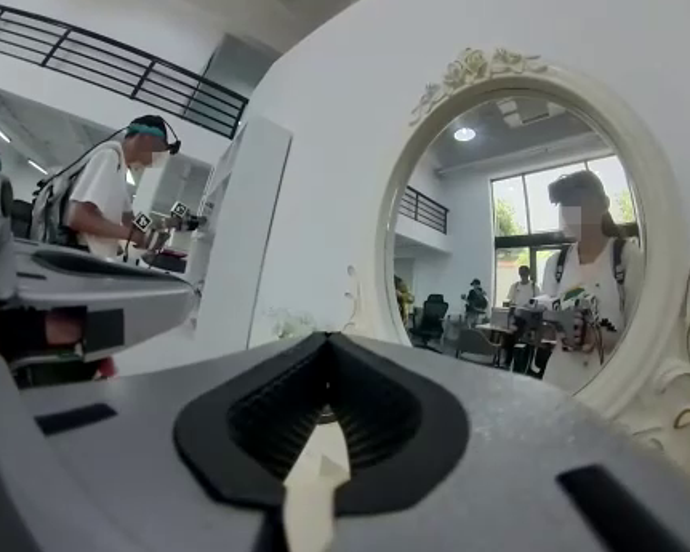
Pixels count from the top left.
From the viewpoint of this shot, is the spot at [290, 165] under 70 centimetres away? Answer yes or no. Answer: No.
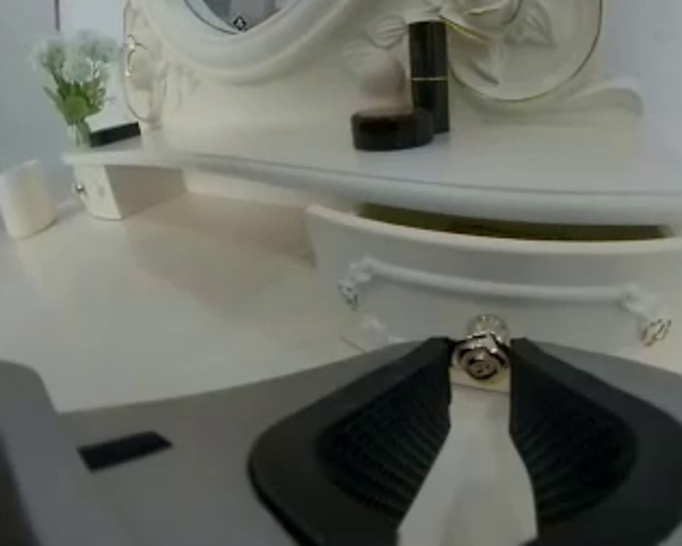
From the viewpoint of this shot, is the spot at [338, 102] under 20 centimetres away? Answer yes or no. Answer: No.
